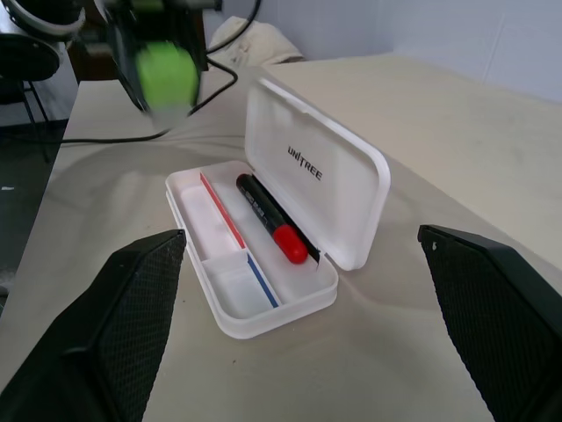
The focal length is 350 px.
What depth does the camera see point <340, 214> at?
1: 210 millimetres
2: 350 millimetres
1

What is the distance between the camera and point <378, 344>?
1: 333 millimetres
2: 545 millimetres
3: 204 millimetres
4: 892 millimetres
3

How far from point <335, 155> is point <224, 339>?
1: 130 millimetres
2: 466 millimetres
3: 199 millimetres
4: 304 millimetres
1

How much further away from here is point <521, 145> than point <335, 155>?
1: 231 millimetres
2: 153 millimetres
1

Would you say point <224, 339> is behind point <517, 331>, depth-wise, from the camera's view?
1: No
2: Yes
2

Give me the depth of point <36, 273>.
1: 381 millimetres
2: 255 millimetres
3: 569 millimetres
2

